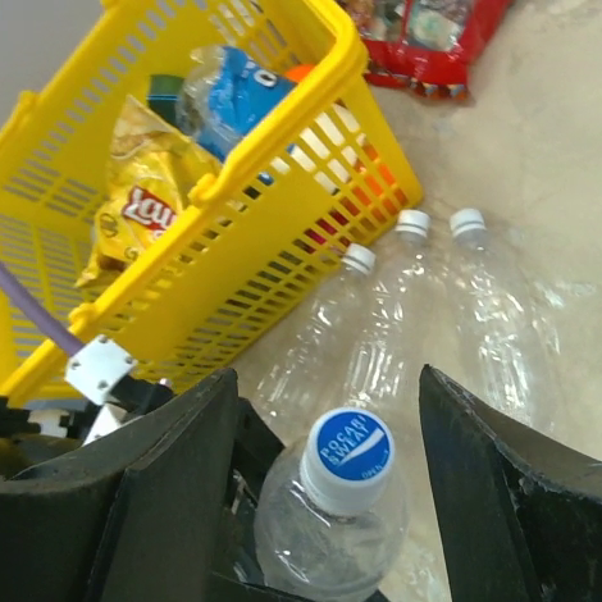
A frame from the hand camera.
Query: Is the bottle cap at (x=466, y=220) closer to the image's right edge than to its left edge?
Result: yes
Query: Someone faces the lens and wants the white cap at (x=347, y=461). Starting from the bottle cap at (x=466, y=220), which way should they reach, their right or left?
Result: right
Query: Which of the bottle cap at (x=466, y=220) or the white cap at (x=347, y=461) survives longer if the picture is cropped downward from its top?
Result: the white cap
